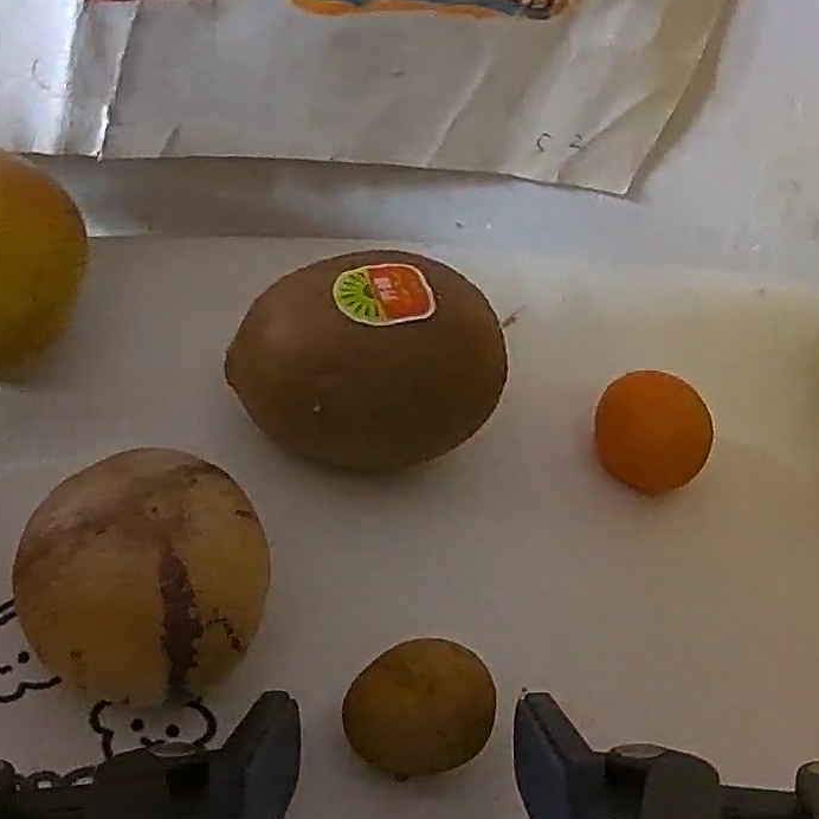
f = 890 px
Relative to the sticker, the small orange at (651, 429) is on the right in the image.
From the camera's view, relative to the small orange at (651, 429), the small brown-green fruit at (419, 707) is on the left.
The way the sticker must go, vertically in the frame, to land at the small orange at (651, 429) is down.
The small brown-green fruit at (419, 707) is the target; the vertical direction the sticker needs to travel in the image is down.
